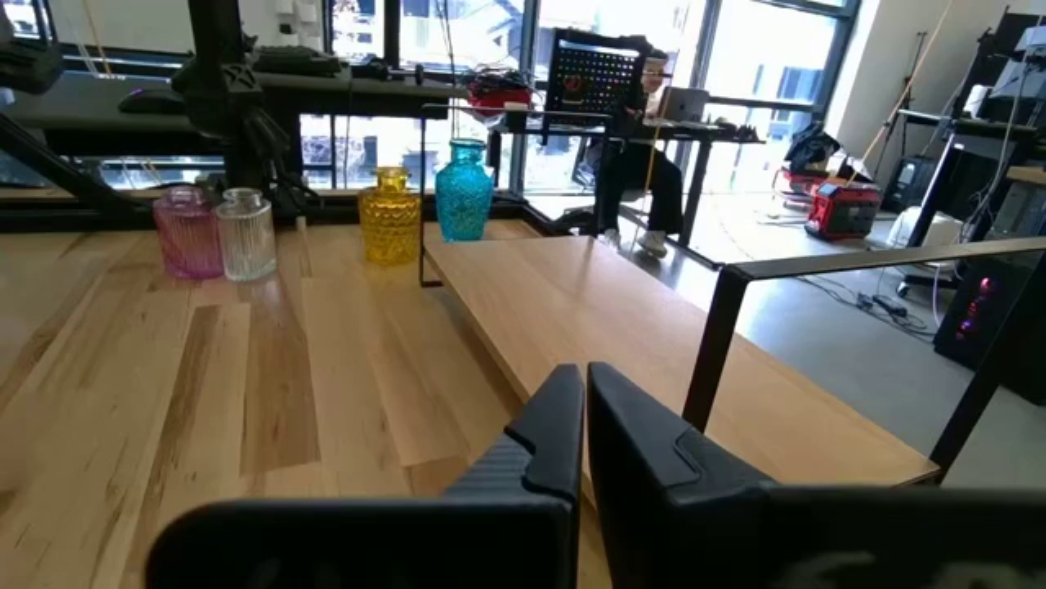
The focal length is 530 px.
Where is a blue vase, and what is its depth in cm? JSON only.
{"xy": [463, 180], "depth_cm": 63.5}
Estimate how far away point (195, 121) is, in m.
0.592
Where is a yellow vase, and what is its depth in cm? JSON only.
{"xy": [389, 206], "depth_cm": 58.8}
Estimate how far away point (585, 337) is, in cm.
39.6
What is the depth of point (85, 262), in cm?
52.5
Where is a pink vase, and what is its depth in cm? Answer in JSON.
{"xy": [183, 211], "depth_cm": 49.6}
